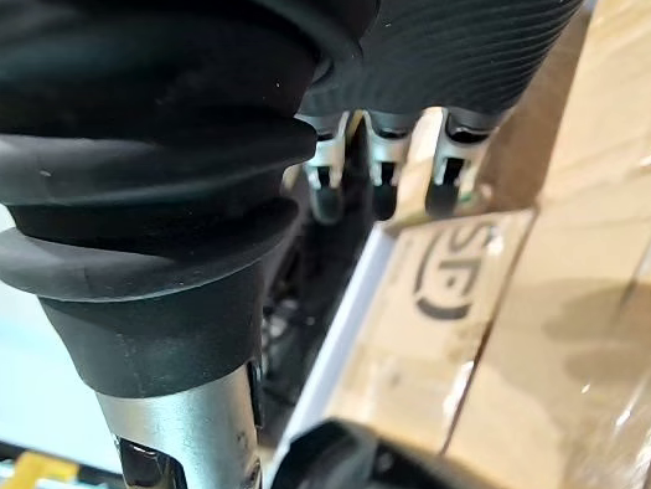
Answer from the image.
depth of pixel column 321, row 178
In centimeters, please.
about 16.0 cm
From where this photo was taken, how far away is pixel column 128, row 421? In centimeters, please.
about 7.2 cm
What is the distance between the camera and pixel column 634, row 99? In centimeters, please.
about 16.3 cm
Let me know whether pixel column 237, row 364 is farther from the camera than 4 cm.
yes
